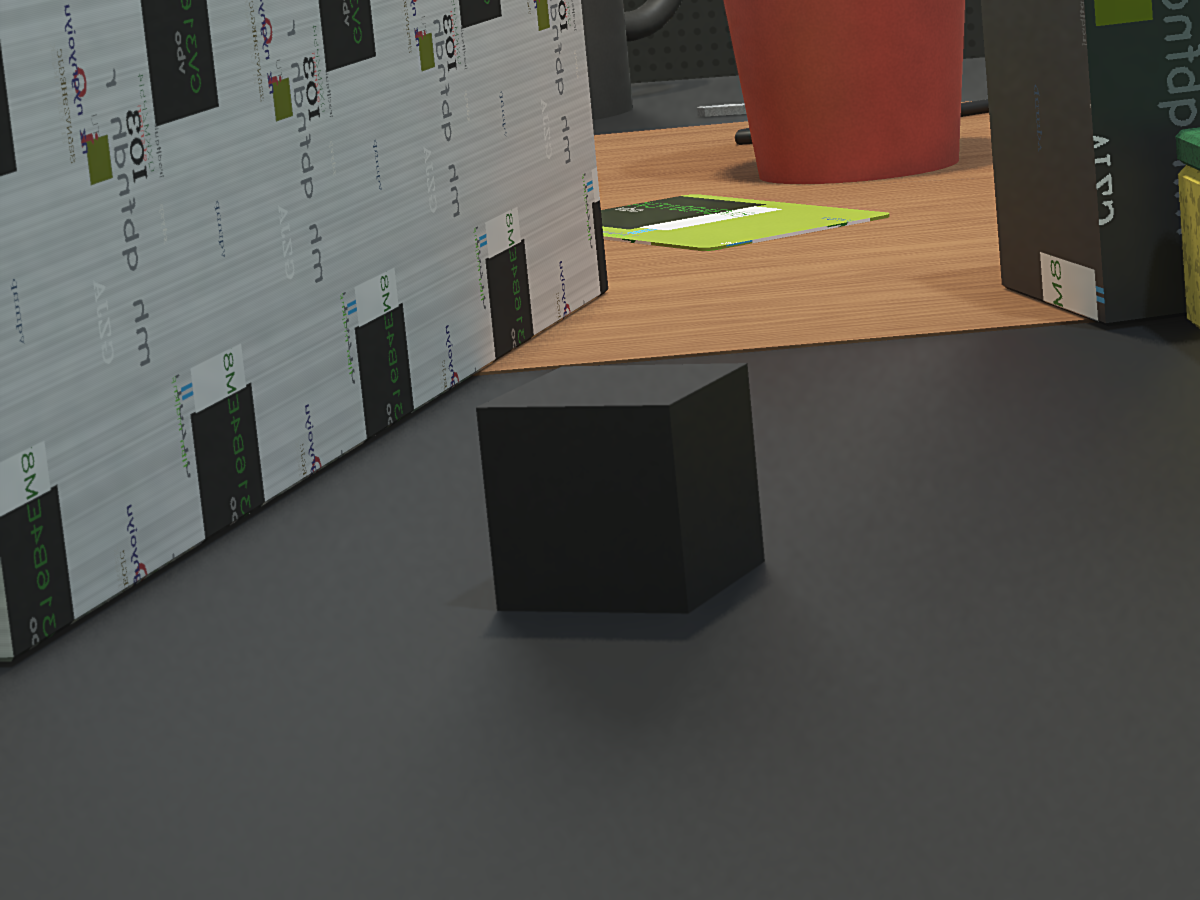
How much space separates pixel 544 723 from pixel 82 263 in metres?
0.12

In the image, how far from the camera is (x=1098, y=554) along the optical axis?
0.48 m

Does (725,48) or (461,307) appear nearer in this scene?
(461,307)

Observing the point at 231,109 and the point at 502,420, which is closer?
the point at 502,420

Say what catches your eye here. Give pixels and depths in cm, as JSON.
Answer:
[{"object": "card", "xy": [721, 221], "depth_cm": 84.1}]

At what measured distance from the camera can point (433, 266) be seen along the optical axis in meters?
0.65

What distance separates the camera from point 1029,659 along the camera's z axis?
0.43 m

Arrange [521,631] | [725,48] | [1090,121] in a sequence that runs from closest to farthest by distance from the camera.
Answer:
[521,631] → [1090,121] → [725,48]

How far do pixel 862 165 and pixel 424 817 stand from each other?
525 millimetres

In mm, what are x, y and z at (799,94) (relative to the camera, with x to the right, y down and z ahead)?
(51, -91, 893)

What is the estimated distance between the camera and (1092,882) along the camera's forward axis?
0.35 metres

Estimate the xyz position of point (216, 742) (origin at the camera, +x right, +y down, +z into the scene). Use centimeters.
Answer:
(-4.7, 3.6, 42.9)

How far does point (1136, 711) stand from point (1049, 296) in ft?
0.93

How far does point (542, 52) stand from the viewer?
713 millimetres

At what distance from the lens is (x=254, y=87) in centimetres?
56.5

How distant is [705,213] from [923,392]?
0.836 feet

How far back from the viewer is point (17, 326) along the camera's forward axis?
48.1 cm

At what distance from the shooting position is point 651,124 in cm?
108.8
